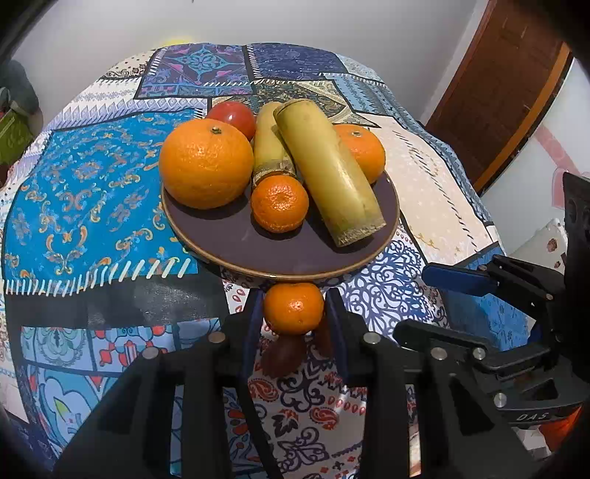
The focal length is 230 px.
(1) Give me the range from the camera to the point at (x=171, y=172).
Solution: 4.6 in
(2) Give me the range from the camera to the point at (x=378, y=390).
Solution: 2.0 in
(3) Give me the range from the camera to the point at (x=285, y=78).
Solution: 13.9 in
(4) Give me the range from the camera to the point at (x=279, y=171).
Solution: 5.8 in
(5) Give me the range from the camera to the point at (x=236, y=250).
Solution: 5.2 in
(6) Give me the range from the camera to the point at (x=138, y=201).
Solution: 5.4 in
